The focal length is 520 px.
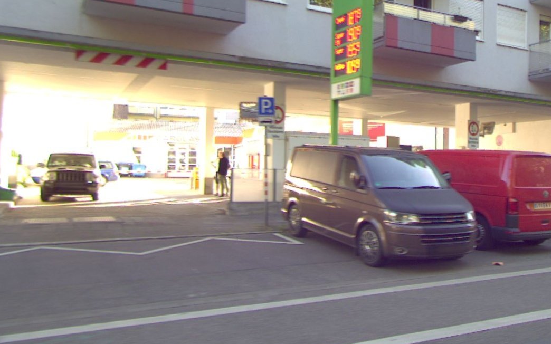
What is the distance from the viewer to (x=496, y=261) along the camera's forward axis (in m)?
8.09

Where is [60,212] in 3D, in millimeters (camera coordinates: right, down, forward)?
(-4930, 902, 13105)

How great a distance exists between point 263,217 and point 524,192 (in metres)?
6.34

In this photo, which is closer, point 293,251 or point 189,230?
point 293,251

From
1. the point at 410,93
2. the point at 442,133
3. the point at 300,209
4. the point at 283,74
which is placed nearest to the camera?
the point at 300,209

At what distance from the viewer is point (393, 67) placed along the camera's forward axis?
52.9 feet

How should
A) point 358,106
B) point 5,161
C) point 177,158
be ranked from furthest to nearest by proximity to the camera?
1. point 177,158
2. point 358,106
3. point 5,161

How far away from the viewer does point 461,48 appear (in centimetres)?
1533

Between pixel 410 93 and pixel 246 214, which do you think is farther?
pixel 410 93

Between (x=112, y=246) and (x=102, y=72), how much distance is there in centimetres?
808

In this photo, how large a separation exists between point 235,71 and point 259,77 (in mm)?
1037

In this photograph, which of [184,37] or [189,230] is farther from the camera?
[184,37]

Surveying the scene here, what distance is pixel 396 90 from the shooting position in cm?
1734

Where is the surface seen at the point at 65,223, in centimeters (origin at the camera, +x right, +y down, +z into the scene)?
(-419, 100, 1134)

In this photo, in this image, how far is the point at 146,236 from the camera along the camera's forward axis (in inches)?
416

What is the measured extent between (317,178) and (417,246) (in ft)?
9.04

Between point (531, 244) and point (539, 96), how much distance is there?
10.4 meters

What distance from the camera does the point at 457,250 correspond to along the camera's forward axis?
8.82 meters

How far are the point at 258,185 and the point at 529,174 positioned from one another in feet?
24.3

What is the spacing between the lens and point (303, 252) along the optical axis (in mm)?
8865

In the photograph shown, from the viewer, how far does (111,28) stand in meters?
13.0

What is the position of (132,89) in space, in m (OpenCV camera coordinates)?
(-4.99, -2.82, 19.50)

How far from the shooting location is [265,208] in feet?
48.0
